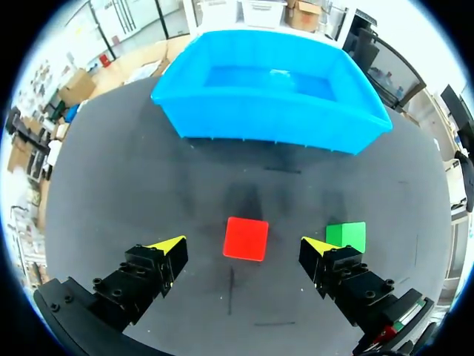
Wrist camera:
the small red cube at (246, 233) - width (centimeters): 3.0
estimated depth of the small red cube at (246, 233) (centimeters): 10.8
